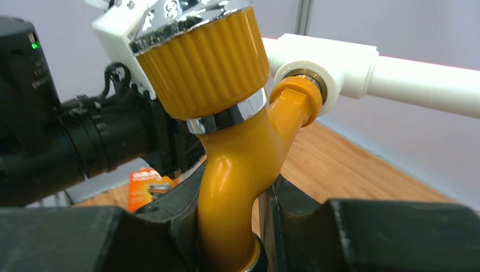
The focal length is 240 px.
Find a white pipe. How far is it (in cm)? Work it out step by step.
Position in the image: (432, 86)
Edges: (422, 106), (431, 64)
Size in pixels = sqrt((431 - 422)**2 + (106 - 64)**2) = 43 px
Real size ~ 2.4 cm
Depth = focal length * real size / size in pixels = 240 * 2.4 / 43 = 13.4 cm
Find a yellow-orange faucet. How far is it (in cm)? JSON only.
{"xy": [197, 45], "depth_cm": 6.9}
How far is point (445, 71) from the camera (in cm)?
13.1
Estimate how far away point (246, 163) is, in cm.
9.1
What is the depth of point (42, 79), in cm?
14.1
